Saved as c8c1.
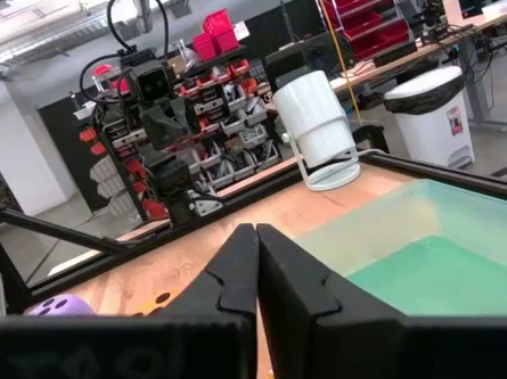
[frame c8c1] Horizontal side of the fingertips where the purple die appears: left
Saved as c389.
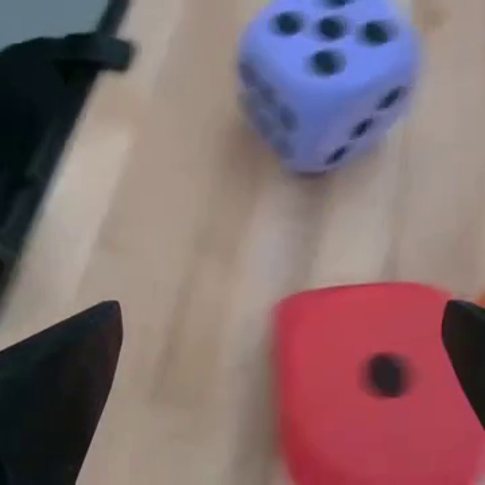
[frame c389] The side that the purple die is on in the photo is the right.
